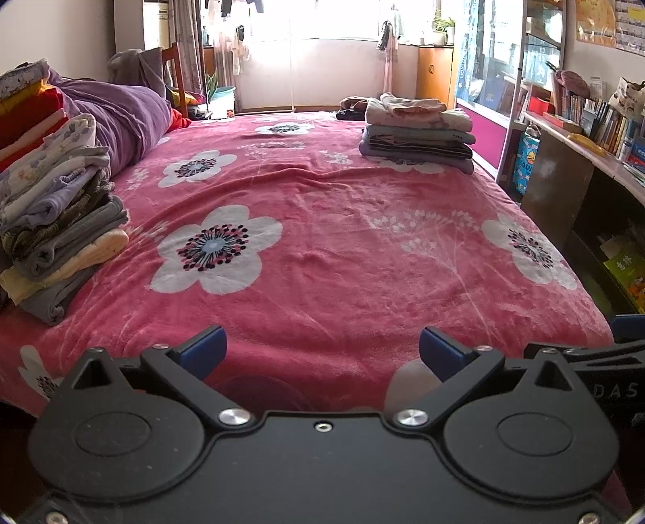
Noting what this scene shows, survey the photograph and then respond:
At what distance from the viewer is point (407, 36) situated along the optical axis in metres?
2.817

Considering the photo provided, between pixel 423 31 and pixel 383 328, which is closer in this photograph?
pixel 383 328

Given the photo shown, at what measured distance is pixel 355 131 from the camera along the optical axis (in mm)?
1004

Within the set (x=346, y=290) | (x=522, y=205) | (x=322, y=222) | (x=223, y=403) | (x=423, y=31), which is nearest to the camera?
(x=223, y=403)

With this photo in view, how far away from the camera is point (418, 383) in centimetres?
30.2

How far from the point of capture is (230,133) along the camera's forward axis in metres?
1.027

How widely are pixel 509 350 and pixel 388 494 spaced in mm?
374

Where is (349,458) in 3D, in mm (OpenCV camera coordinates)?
(5, 38, 48)

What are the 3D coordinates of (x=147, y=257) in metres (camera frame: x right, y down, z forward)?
(-0.312, -0.004, 0.464)

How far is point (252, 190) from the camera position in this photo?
623mm

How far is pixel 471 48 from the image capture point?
1.655 metres

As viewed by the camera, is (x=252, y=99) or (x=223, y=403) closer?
(x=223, y=403)

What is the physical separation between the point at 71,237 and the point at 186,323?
277 mm

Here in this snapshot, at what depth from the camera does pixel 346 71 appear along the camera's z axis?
124.32 inches

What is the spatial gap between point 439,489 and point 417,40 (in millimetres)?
4056

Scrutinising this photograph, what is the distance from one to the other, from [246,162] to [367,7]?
11.262 feet

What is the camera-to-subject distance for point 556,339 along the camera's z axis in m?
0.321

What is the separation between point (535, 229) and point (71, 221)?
0.966 meters

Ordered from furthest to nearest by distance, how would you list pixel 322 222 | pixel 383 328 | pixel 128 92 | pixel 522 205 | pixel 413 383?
pixel 522 205, pixel 128 92, pixel 322 222, pixel 383 328, pixel 413 383

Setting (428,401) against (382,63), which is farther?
(382,63)

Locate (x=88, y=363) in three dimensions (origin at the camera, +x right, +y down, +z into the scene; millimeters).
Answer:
(-74, 33, 68)

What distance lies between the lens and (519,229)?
56.2cm

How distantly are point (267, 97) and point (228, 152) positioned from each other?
10.016 ft
